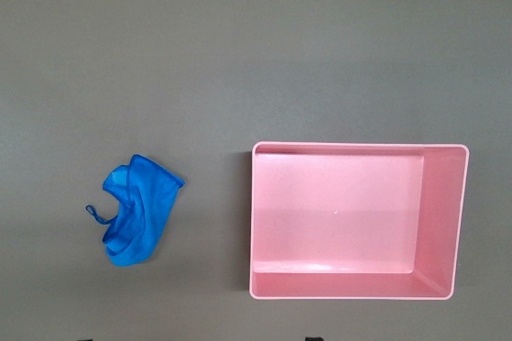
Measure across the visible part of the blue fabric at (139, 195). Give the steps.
Real size ≈ 17.5 cm
Edges: (106, 250), (158, 166)
Size in pixels = √((158 − 106)² + (250 − 166)²) = 99 px
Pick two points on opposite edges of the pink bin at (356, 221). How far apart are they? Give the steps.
Real size ≈ 33.0 cm
Edges: (251, 220), (460, 223)
Size in pixels = √((460 − 251)² + (223 − 220)²) = 209 px
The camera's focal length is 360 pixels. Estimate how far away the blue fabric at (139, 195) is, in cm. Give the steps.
Distance from the camera = focal length × real size / size in pixels = 360 × 17.5 / 99 = 63.6 cm
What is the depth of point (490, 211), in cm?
63.4
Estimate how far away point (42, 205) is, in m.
0.637
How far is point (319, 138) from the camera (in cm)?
61.4
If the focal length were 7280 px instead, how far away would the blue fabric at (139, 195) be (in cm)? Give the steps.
Distance from the camera = focal length × real size / size in pixels = 7280 × 17.5 / 99 = 1286.9 cm
